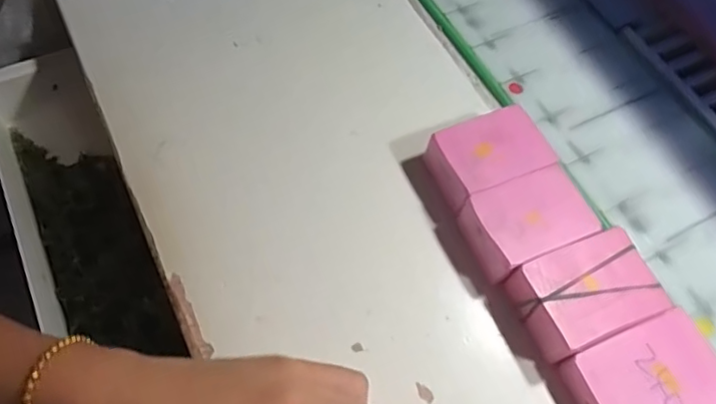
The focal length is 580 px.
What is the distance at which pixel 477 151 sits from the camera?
0.37 m

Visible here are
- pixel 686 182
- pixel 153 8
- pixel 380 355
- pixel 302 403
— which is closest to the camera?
pixel 302 403

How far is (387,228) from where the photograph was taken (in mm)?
376

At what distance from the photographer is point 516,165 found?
36.7cm

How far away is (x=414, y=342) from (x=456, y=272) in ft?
0.17

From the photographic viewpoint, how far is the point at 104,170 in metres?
0.49

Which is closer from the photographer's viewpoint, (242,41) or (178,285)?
(178,285)

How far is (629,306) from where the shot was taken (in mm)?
333

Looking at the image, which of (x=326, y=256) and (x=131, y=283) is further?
(x=131, y=283)

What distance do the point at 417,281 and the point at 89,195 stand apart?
0.948 ft

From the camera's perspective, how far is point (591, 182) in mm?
396

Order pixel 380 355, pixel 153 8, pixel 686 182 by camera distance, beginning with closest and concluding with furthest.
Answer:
pixel 380 355 → pixel 686 182 → pixel 153 8

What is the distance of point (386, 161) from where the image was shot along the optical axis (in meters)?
0.40

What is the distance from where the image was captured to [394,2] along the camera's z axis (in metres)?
0.47

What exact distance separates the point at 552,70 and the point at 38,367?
1.247 ft

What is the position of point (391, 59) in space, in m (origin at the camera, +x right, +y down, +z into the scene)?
(0.024, -0.107, 0.434)

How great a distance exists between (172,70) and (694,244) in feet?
1.23

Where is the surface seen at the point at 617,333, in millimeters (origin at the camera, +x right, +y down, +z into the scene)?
(141, 71, 329)

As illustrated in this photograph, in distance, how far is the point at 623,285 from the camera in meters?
0.34

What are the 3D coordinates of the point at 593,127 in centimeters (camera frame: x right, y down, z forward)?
(16.5, -5.3, 41.6)

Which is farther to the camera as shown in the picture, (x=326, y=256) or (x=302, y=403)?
(x=326, y=256)

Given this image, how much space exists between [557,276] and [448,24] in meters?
0.22

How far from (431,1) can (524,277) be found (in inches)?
9.40
